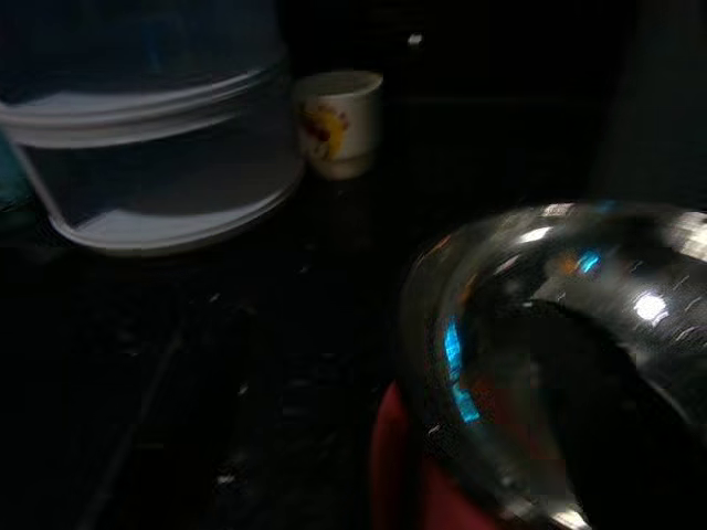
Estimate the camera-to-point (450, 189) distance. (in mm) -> About 412 millimeters
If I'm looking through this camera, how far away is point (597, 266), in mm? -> About 190 millimeters
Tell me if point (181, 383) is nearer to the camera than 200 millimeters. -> Yes
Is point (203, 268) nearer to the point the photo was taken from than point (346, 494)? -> No
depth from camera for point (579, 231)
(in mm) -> About 192 millimeters
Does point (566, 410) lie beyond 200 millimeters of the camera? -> No
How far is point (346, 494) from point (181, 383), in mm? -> About 151 millimeters
